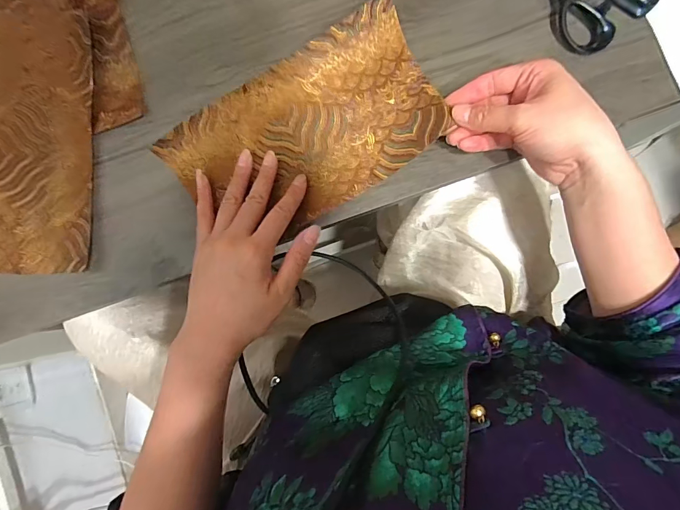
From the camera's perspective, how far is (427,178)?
1.174ft

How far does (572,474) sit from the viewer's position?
176 mm

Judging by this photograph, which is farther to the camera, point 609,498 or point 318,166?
point 318,166

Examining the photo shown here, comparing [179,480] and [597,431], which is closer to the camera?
[597,431]

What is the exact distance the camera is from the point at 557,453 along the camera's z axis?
189mm

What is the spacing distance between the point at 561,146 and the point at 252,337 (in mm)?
283

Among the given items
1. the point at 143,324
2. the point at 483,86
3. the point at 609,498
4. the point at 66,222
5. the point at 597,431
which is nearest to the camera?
the point at 609,498

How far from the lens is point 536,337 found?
0.28 meters

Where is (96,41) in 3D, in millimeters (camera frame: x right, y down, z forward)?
(-219, -191, 380)

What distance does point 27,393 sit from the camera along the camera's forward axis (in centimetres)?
79.4

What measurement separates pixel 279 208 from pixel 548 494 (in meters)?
0.27

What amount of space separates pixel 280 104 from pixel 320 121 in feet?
0.13

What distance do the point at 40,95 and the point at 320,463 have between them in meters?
0.41

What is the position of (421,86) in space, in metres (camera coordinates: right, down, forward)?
(0.074, -0.150, 0.353)

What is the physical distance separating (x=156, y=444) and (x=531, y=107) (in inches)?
15.21

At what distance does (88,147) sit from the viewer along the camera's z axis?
1.235 ft

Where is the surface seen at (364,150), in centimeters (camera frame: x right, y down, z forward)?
(2.4, -9.5, 36.3)

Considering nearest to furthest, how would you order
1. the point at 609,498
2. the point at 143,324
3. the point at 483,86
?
the point at 609,498 < the point at 483,86 < the point at 143,324

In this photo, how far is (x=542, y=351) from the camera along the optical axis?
272mm

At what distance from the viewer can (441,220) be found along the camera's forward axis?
0.45 meters

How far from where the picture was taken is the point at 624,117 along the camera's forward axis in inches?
13.99

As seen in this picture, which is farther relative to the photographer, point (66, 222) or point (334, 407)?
point (66, 222)

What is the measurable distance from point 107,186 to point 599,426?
1.409 feet
